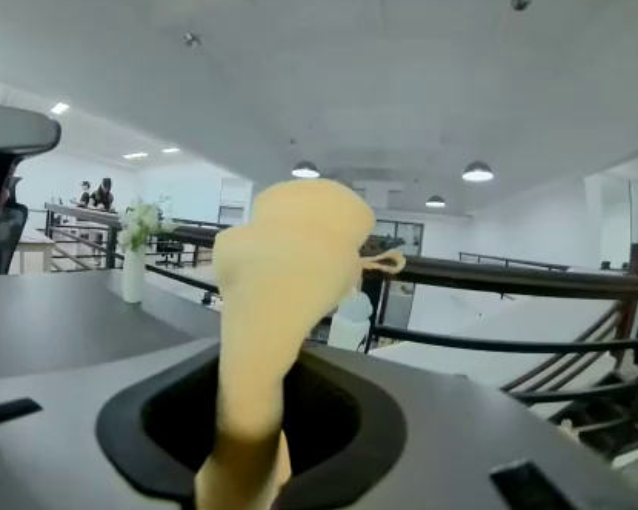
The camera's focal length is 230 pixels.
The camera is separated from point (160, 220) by 0.6 metres.
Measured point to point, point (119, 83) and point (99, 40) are 0.6 metres apart.
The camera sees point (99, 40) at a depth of 1.1 metres.
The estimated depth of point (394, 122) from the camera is 3.7 metres.
